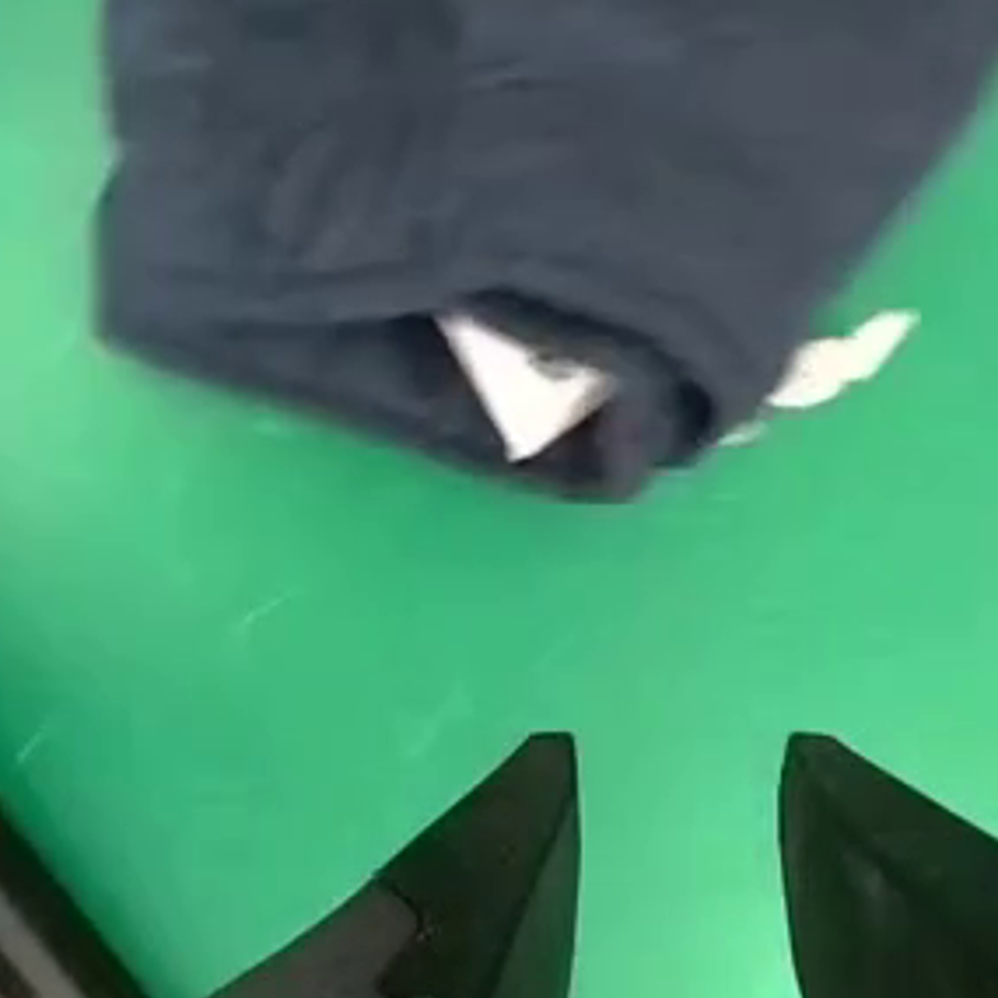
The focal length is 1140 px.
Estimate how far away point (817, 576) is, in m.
0.237
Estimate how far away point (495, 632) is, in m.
0.232
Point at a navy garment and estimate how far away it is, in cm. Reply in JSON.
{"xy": [586, 141], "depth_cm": 16.4}
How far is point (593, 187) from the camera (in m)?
0.163
